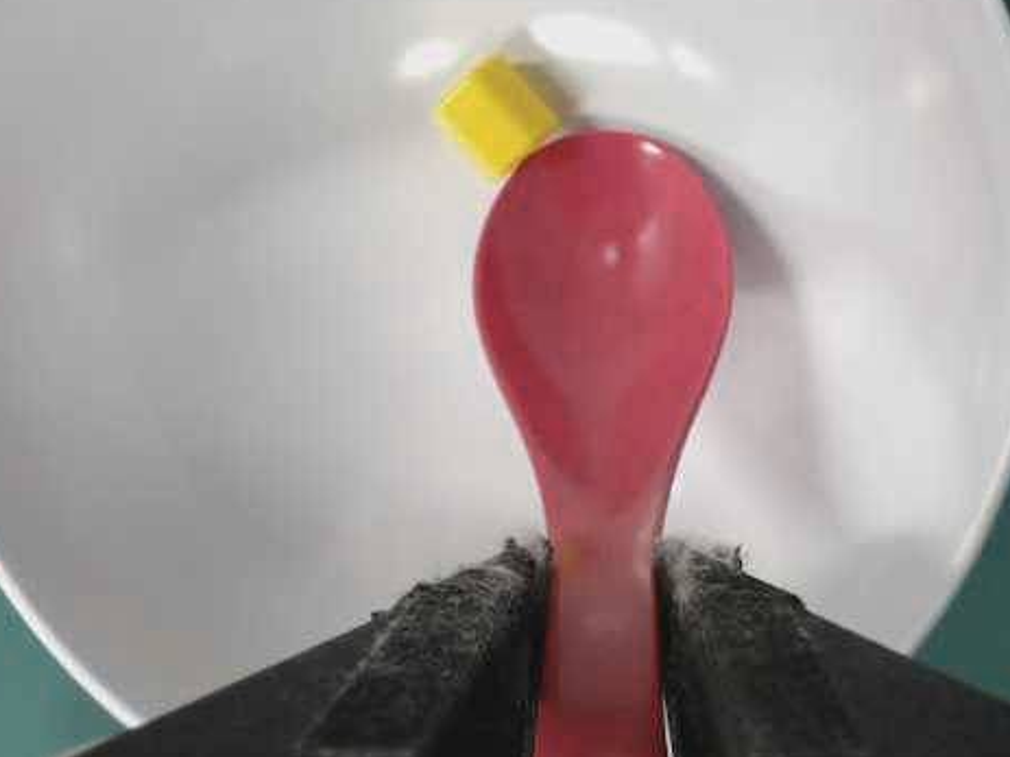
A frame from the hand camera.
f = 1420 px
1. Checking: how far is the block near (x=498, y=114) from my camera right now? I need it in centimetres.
21.1 centimetres
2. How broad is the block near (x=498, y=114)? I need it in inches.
0.5 inches
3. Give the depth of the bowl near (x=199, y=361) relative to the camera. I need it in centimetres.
22.3 centimetres
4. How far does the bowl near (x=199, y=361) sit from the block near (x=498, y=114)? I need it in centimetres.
6.1 centimetres
